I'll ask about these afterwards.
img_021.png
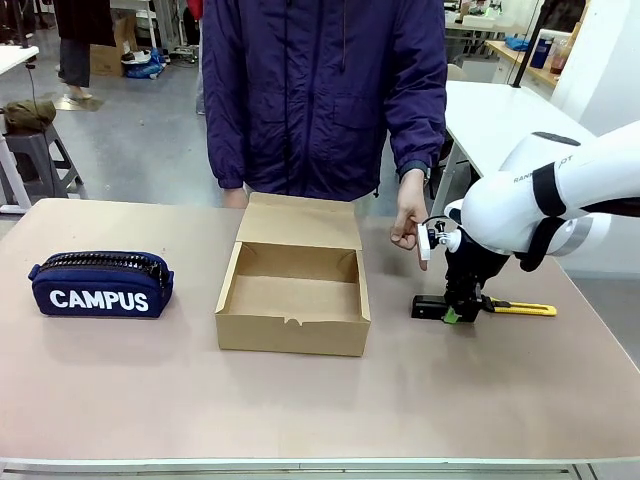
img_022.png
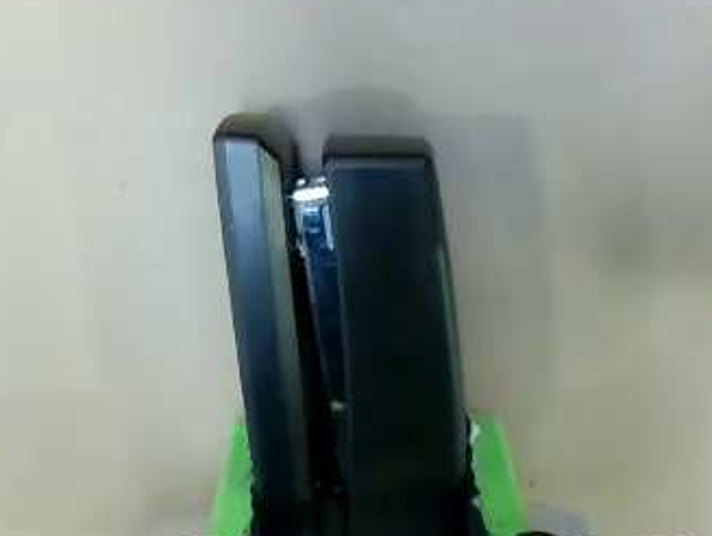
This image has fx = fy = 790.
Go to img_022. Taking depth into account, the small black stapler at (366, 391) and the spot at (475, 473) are 2.4 centimeters apart.
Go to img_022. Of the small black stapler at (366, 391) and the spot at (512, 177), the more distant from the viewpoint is the spot at (512, 177).
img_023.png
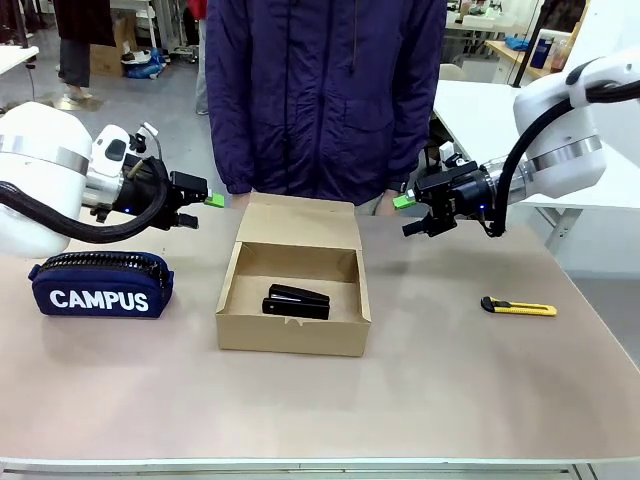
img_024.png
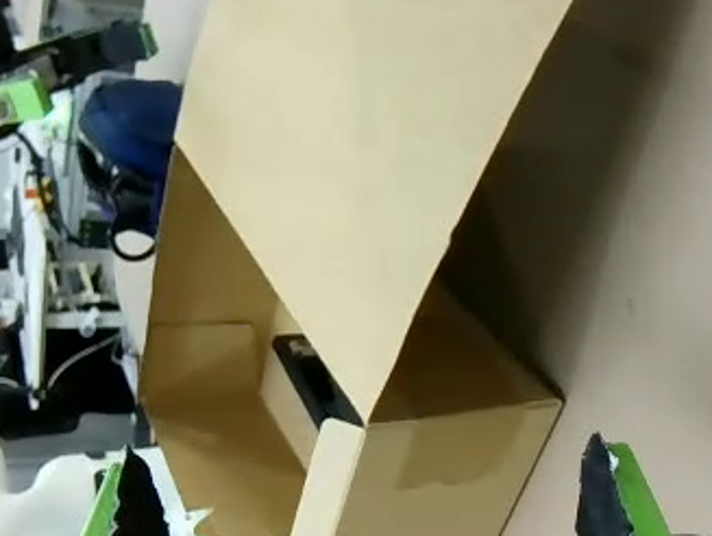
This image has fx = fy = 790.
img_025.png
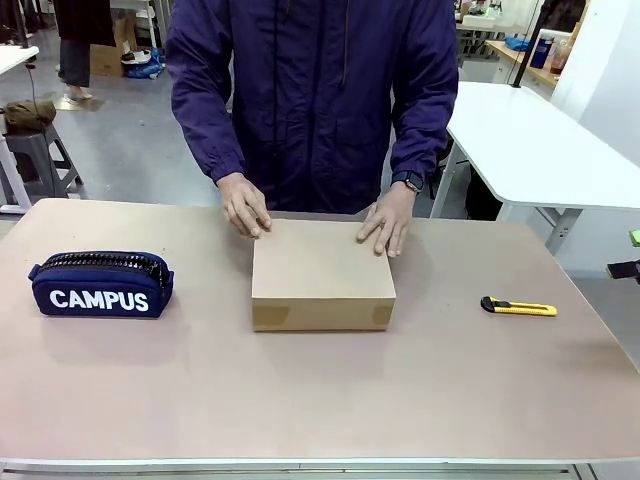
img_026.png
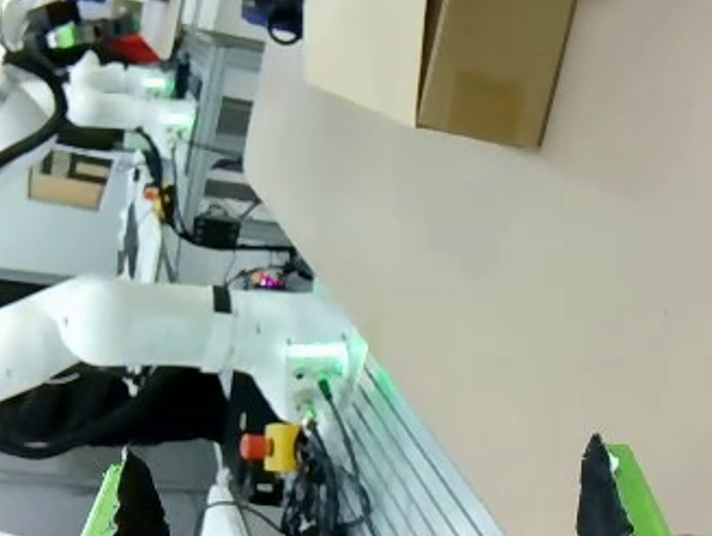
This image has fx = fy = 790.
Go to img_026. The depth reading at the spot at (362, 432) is 102.1 centimeters.
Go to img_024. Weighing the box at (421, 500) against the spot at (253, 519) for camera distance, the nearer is the box at (421, 500).
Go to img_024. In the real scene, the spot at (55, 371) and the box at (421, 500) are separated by 255.4 centimeters, point to point.
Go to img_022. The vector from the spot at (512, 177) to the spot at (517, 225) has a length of 0.9 centimeters.
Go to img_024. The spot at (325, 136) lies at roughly 28.0 centimeters from the camera.
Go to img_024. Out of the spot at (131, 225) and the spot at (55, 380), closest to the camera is the spot at (131, 225).
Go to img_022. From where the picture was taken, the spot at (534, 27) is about 13.8 centimeters away.
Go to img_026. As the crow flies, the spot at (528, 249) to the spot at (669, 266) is 12.7 centimeters.
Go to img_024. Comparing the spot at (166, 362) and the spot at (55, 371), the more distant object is the spot at (55, 371).
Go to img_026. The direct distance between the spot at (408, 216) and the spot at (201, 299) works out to 43.8 centimeters.
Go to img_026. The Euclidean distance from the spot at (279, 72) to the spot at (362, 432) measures 50.3 centimeters.
